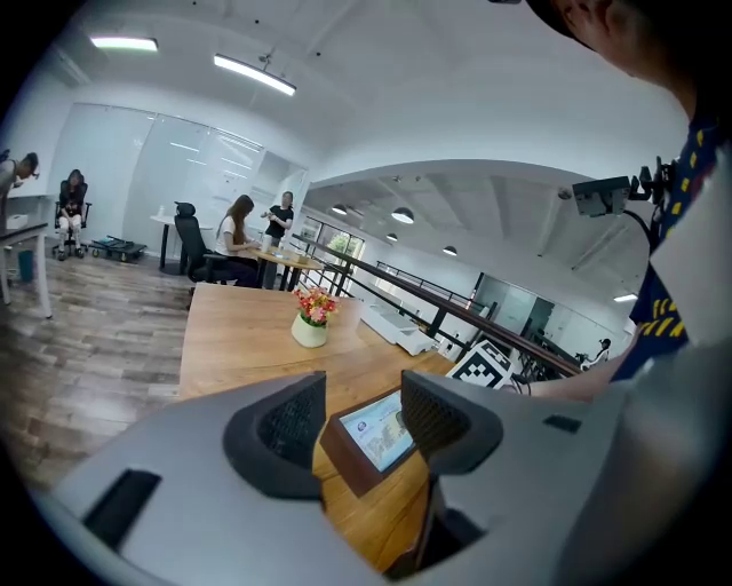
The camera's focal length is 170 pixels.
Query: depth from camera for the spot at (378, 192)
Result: 503.7 centimeters
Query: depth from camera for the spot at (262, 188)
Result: 307.0 centimeters
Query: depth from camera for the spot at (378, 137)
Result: 191.2 centimeters
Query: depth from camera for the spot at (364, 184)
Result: 473.9 centimeters
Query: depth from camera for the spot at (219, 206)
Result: 226.3 centimeters
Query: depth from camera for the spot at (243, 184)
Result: 238.5 centimeters
